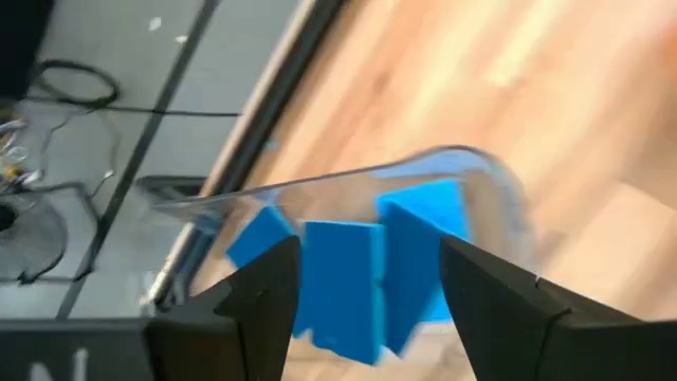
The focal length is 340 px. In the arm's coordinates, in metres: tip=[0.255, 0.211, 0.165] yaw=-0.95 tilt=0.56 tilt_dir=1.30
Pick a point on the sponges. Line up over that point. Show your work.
Sponges: at (423, 229)
Spot straight below the gripper: (430, 234)
Error right in the image ≈ -0.005 m
Error up in the image ≈ 0.003 m
Image right, in the arm's axes = (cos(yaw), sin(yaw)) = (cos(-0.95), sin(-0.95)) = (0.582, -0.813)
Image up, in the arm's axes = (-sin(yaw), cos(yaw)) = (0.813, 0.582)
Move = error right * image right + error up * image up = -0.005 * (0.582, -0.813) + 0.003 * (0.813, 0.582) = (0.000, 0.006) m
Goal = tip + move = (0.255, 0.211) + (0.000, 0.006) = (0.255, 0.217) m
Distance to move = sqrt(0.000^2 + 0.006^2) = 0.006 m
Lined up already (within 0.02 m)? 0.006 < 0.02, so yes
